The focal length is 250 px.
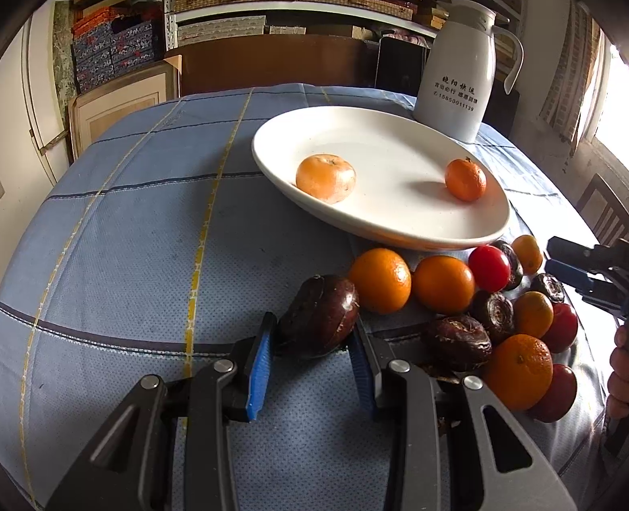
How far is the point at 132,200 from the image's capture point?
19.1 centimetres

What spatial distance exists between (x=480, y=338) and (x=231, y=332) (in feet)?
0.442

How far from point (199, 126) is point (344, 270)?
1.046 feet

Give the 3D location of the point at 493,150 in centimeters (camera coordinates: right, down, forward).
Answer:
(37.4, -22.1, 38.4)

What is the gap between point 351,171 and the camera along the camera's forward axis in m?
0.171

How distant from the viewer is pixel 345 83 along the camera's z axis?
0.947 meters

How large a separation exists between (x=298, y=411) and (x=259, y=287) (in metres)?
0.076

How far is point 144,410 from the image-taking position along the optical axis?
50 mm

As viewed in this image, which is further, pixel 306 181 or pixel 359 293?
pixel 306 181

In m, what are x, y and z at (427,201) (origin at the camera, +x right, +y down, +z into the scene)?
(0.105, -0.051, 0.211)

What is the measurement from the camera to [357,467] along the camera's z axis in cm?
8.5

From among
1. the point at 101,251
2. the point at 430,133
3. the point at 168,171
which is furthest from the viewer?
the point at 430,133

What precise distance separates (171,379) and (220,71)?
1160 millimetres

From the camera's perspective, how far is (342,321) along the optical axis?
10.3 cm

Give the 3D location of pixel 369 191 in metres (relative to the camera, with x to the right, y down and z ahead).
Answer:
(0.048, -0.057, 0.211)

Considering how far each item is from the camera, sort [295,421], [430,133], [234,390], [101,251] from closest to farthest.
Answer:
[234,390] < [295,421] < [101,251] < [430,133]

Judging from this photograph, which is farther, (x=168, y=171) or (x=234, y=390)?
(x=168, y=171)

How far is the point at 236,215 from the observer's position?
0.187 meters

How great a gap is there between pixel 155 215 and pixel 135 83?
3.528 feet

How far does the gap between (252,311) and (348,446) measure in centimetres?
9.1

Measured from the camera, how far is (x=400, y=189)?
0.219 m

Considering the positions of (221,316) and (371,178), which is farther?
(371,178)

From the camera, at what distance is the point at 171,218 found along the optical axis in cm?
17.9
